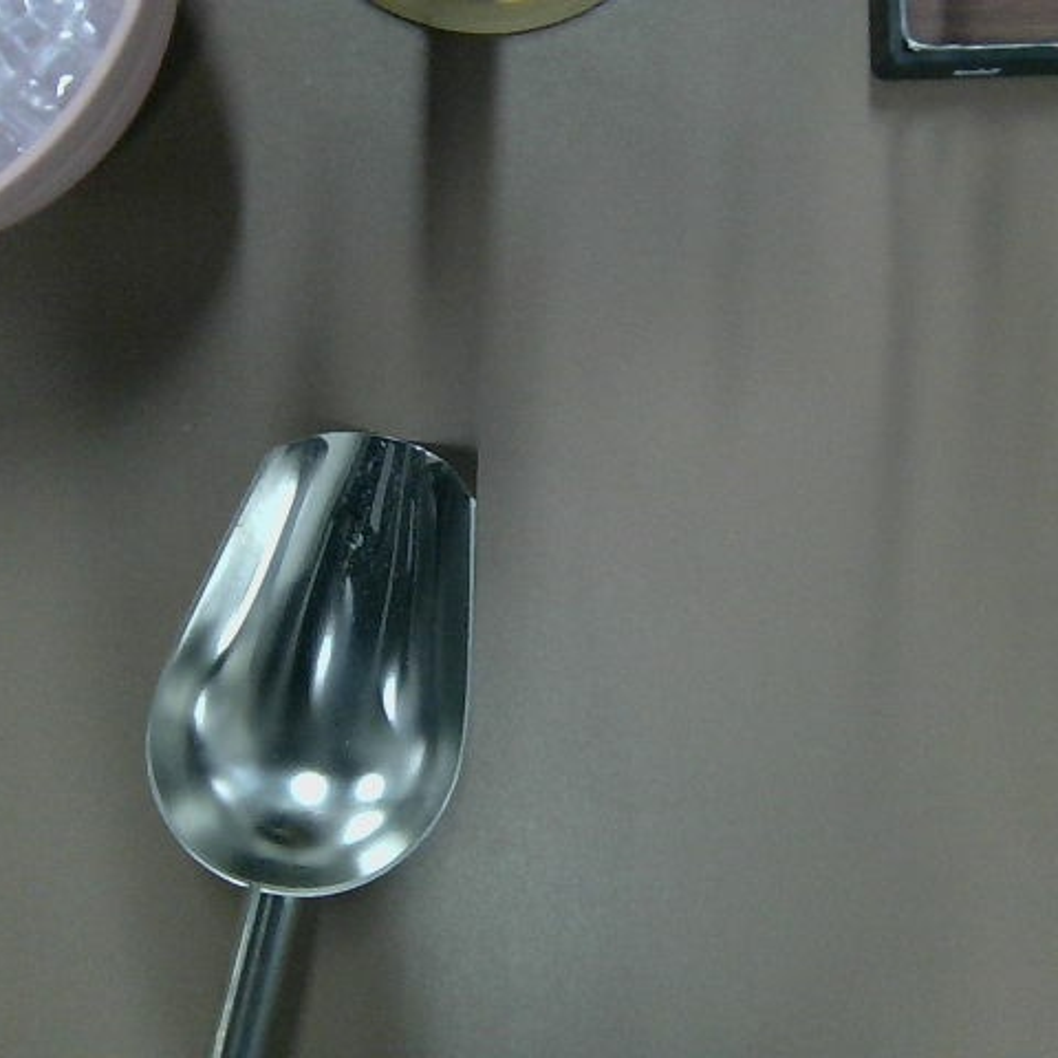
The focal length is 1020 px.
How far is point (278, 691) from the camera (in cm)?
32.0
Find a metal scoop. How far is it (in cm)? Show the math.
Position in the image: (305, 732)
Endpoints: (147, 738), (460, 753)
Size in pixels = sqrt((460 - 147)**2 + (753 - 738)**2) = 313 px
Physical size ~ 9.6 cm
Depth = focal length * physical size / size in pixels = 1020 * 9.6 / 313 = 31.3 cm
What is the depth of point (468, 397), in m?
0.35
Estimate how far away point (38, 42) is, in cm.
27.9
